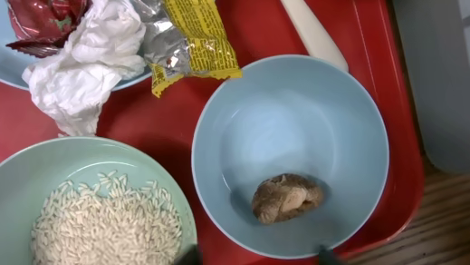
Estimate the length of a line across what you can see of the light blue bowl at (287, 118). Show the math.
Actual size ~ 11.8 cm
Opposite edges: (244, 248), (335, 67)
Size in the image = sqrt((335 - 244)**2 + (248 - 67)**2) = 203 px
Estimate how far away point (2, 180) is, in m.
0.15
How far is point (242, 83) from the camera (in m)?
0.18
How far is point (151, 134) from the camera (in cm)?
20.4
